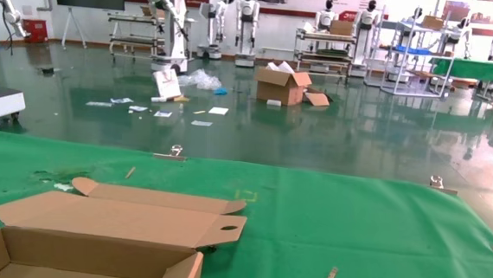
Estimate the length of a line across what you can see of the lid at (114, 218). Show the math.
Real size ≈ 32.1 cm
Endpoints: (2, 204), (240, 234)
Size in pixels = √((240 - 2)² + (234 - 204)²) = 240 px
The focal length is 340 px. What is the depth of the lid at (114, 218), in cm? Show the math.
Distance from the camera = focal length × real size / size in pixels = 340 × 32.1 / 240 = 45.5 cm
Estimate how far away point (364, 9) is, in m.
5.363
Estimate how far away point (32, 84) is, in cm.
401.3
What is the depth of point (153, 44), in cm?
544.4
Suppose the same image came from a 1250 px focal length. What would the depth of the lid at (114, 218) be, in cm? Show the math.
Distance from the camera = focal length × real size / size in pixels = 1250 × 32.1 / 240 = 167.2 cm
